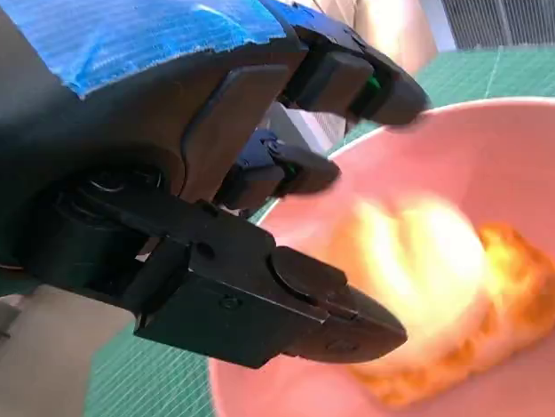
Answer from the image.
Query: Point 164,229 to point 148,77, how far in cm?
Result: 3.0
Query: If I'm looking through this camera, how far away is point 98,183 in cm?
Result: 6.9
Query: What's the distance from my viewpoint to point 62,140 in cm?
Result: 6.1
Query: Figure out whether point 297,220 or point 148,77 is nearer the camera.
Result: point 148,77
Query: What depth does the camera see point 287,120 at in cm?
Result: 152.6
